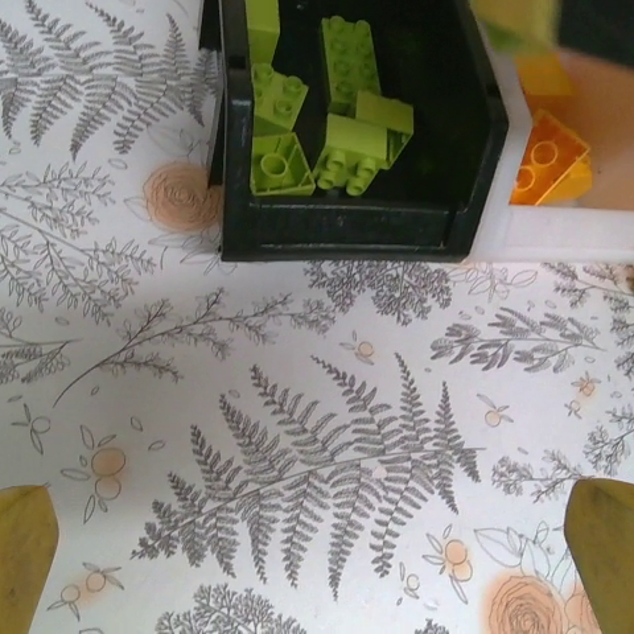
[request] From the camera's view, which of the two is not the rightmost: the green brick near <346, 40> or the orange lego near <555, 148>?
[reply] The green brick.
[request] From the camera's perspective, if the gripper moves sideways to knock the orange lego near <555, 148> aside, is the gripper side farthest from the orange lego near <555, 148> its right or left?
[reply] Left.
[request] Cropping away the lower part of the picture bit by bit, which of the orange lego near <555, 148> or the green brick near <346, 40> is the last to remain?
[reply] The green brick.
